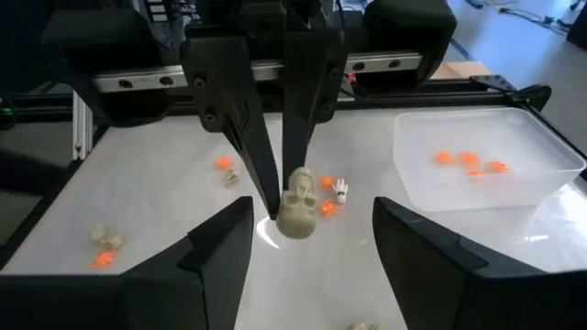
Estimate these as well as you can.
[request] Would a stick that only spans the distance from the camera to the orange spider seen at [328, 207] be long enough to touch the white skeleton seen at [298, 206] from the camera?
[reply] yes
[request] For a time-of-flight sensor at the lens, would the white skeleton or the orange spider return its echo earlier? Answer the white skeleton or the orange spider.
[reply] the white skeleton
